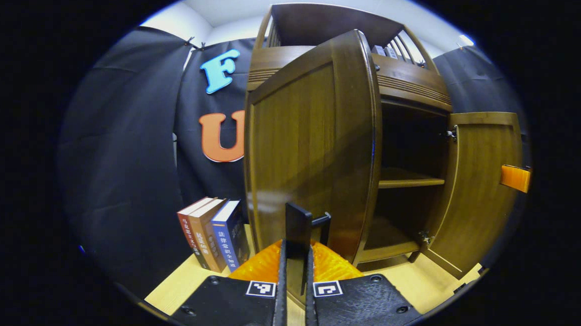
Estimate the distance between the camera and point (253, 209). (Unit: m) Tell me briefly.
About 0.337 meters.

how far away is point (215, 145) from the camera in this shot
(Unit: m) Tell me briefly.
About 0.735 meters.

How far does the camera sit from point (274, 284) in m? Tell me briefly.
It's 0.066 meters away.

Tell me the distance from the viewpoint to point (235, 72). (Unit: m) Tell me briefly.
It's 0.715 meters away.

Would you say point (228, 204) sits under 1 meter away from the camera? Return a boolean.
True

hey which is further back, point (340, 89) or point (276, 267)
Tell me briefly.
Point (340, 89), it's more distant.

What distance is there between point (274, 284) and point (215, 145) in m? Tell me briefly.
Approximately 0.784 meters.

